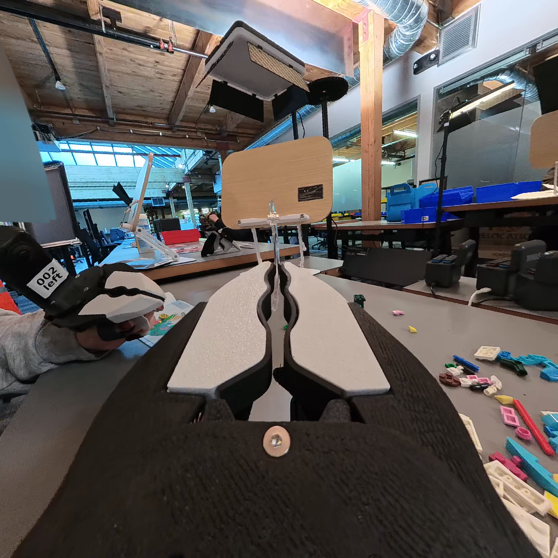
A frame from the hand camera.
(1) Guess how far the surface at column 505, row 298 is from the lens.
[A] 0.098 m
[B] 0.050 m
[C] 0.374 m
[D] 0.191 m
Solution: [C] 0.374 m
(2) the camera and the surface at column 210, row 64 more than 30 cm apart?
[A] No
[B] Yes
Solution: [B] Yes
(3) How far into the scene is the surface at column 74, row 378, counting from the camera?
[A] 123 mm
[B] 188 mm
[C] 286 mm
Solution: [C] 286 mm
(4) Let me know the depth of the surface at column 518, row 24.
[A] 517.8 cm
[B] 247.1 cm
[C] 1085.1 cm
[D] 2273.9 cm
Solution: [B] 247.1 cm
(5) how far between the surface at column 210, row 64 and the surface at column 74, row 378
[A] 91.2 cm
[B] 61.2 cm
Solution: [A] 91.2 cm
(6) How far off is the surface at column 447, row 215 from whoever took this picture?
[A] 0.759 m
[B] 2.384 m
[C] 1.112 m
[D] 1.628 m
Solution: [D] 1.628 m
